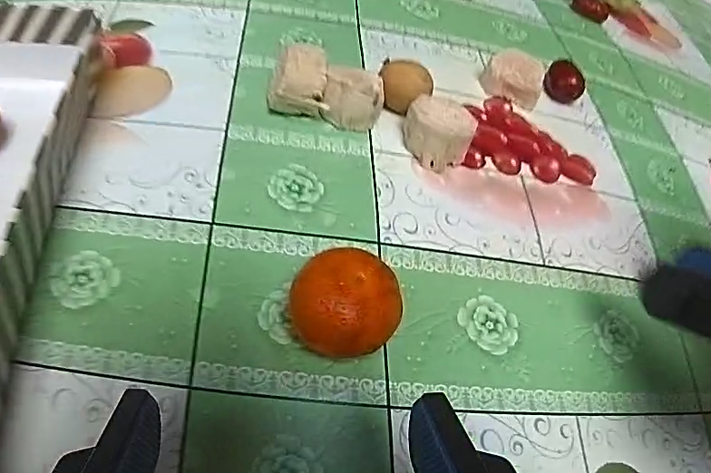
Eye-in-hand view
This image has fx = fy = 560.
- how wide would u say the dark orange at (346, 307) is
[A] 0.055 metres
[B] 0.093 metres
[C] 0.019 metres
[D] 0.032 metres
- [D]
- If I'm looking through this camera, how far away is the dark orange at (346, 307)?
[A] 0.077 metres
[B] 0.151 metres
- [B]
